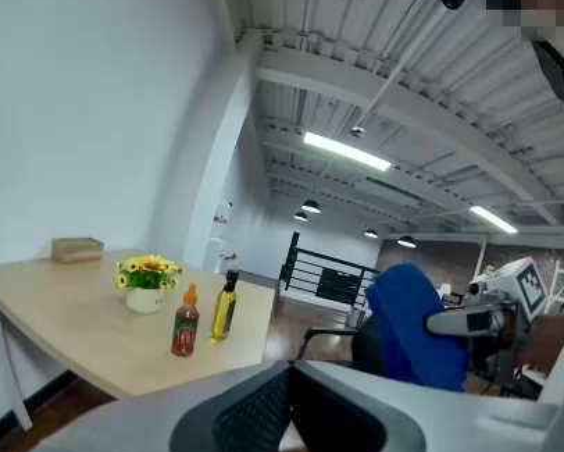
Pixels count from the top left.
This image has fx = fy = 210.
**Question:** Which is the far one, the oil bottle or point (195, 188)? Tell me briefly. If it isn't there, say "N/A".
**Answer:** I think point (195, 188).

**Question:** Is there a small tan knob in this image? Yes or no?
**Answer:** no

**Question:** How much depth separates point (409, 77) from point (272, 100)? Give it in m. Tell me briefly.
**Answer:** That's about 1.20 m.

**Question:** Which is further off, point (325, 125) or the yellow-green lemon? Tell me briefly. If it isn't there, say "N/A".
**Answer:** N/A

